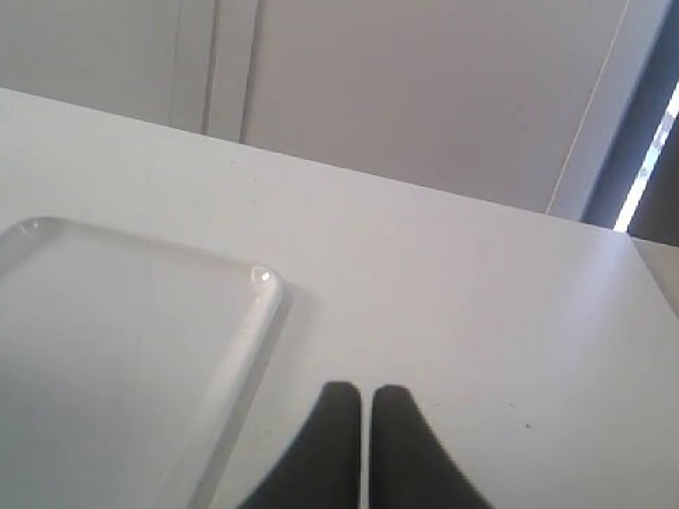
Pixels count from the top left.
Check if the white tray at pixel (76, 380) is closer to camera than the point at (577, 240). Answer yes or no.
yes
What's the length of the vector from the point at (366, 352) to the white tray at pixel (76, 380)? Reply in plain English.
Estimated: 179 millimetres.
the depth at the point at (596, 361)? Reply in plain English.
Its depth is about 505 millimetres.
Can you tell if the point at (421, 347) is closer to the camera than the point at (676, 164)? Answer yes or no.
yes
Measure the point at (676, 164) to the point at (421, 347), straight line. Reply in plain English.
It's about 720 millimetres.
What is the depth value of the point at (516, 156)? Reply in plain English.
Somewhere near 1122 millimetres.
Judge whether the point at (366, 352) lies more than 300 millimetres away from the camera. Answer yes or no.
yes
